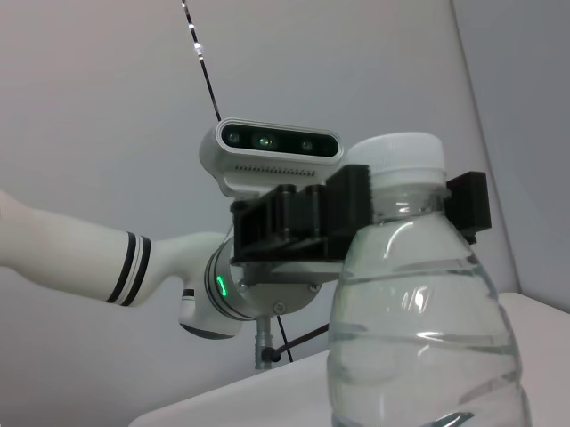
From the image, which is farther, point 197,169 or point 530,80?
point 197,169

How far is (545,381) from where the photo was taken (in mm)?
576

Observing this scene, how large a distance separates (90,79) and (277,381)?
478mm

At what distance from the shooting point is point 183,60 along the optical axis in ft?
2.423

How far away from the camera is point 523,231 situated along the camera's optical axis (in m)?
0.774

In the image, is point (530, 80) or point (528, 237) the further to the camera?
point (528, 237)

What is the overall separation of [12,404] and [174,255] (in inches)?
19.76

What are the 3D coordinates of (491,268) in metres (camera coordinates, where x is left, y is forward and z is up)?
(-0.309, 0.837, -0.083)

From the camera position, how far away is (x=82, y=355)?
0.751m

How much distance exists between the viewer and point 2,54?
686mm

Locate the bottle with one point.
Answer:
(419, 330)

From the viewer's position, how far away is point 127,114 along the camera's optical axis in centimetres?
73.2

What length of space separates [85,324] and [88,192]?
0.182m

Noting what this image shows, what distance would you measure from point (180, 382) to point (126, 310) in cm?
13.3

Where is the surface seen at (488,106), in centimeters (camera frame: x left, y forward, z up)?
(-27.9, 76.7, 15.3)

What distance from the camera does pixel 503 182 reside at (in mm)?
786

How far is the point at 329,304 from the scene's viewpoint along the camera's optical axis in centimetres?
83.0
